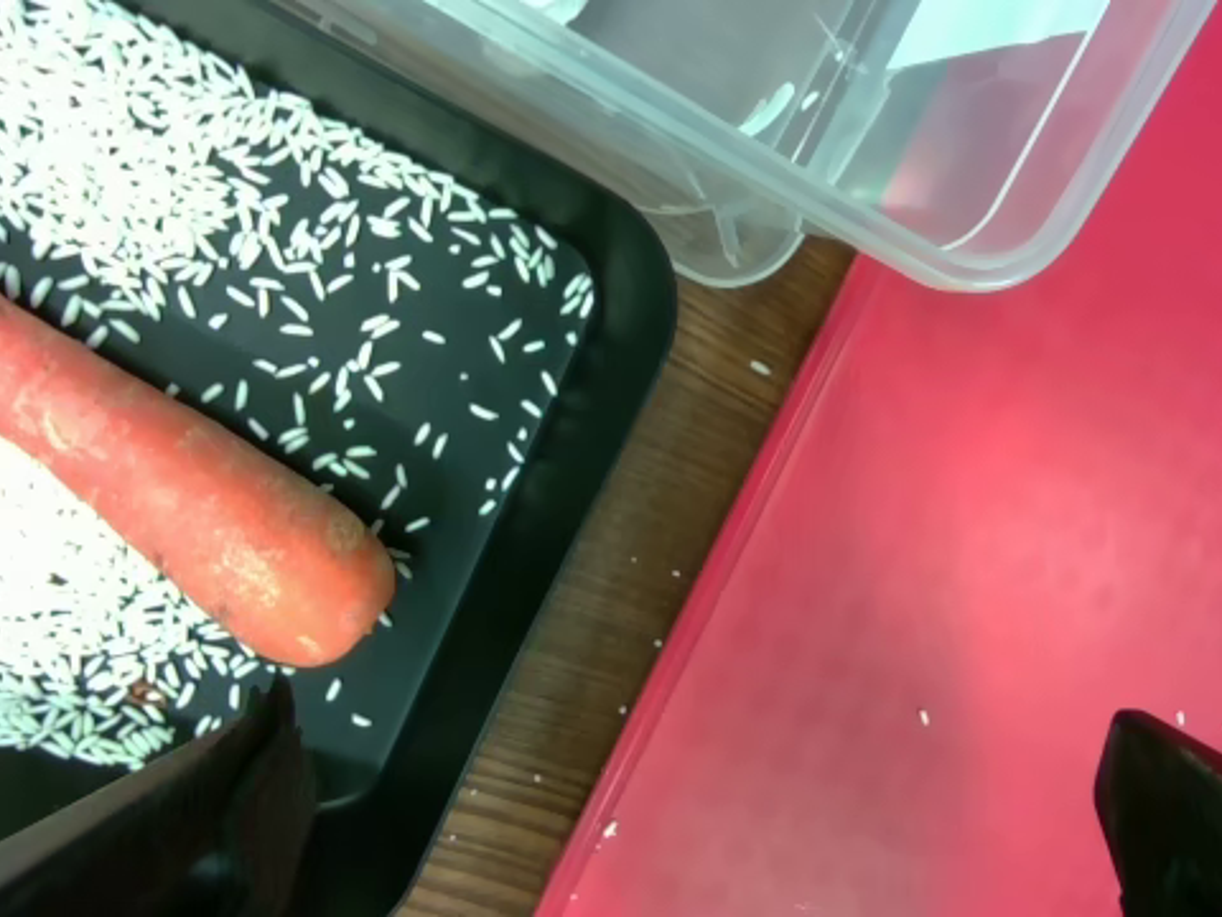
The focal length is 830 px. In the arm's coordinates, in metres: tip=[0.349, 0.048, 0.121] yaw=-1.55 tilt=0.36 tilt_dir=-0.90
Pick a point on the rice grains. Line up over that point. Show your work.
Rice grains: at (309, 225)
Going straight down, the gripper lands at: (566, 495)
Offset right in the image ≈ -0.054 m
Offset up in the image ≈ 0.061 m
Image right, in the arm's axes = (cos(yaw), sin(yaw)) = (cos(-1.55), sin(-1.55)) = (0.021, -1.000)
Image up, in the arm's axes = (-sin(yaw), cos(yaw)) = (1.000, 0.021)
Move = offset right × image right + offset up × image up = -0.054 × (0.021, -1.000) + 0.061 × (1.000, 0.021) = (0.060, 0.055) m
New position = tip + move = (0.349, 0.048) + (0.060, 0.055) = (0.409, 0.103) m
Distance to move = √(0.060² + 0.055²) = 0.081 m
Lined up already (within 0.02 m)? 0.081 ≥ 0.02, so no
